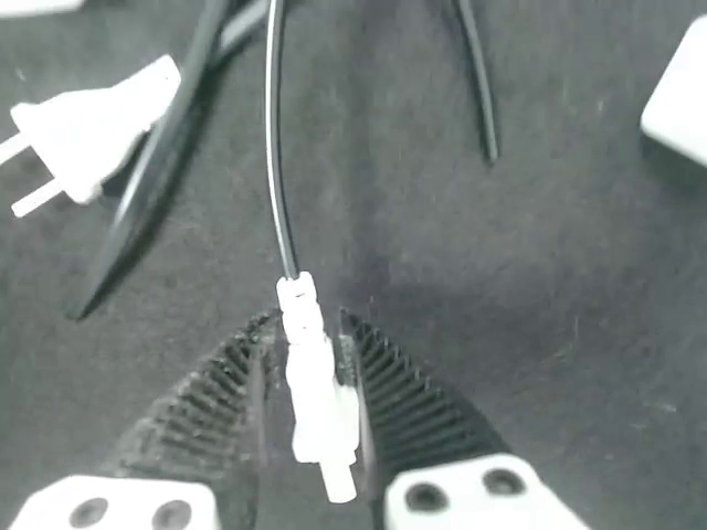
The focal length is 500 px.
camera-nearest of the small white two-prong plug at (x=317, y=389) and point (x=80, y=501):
Point (x=80, y=501)
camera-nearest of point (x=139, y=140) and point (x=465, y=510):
Point (x=465, y=510)
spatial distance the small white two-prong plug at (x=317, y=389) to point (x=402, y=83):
7.9cm
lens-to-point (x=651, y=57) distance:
13.1cm
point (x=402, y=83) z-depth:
12.9cm
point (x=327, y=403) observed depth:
11.8cm
